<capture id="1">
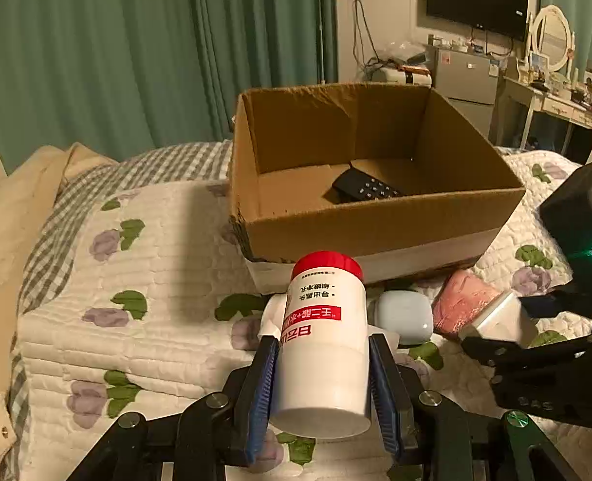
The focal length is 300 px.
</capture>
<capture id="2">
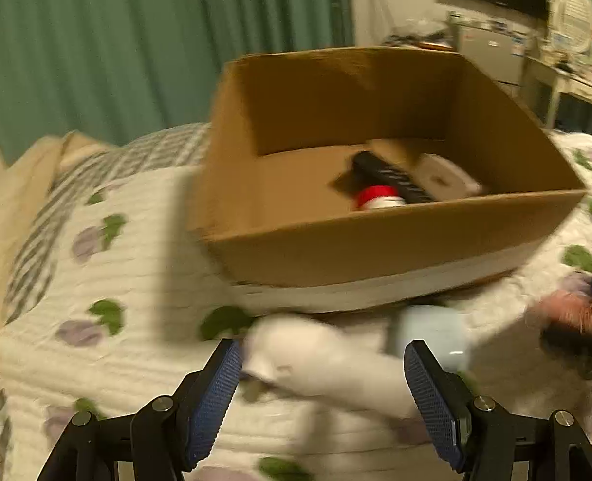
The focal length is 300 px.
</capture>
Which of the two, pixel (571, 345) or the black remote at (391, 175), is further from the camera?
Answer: black remote at (391, 175)
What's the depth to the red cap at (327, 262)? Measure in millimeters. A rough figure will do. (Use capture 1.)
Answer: 126
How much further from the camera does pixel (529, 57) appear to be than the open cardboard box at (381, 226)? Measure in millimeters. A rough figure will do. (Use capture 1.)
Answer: 1078
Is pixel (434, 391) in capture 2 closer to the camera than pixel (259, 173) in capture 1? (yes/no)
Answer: yes
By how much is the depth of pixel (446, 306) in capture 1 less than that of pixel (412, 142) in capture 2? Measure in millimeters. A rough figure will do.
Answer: 58
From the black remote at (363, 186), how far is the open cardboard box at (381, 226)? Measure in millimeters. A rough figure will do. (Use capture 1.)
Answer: 133
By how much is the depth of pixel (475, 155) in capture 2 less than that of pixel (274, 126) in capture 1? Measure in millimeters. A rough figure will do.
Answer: 71
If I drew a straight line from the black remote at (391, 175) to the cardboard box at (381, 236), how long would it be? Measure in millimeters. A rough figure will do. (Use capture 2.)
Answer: 134
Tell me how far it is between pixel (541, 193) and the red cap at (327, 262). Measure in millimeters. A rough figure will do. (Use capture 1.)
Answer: 375
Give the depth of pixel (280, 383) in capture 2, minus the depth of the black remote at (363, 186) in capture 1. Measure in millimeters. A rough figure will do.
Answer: -153
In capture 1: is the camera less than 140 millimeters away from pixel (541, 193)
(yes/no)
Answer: no
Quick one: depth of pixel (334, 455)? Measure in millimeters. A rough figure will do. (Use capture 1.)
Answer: 158
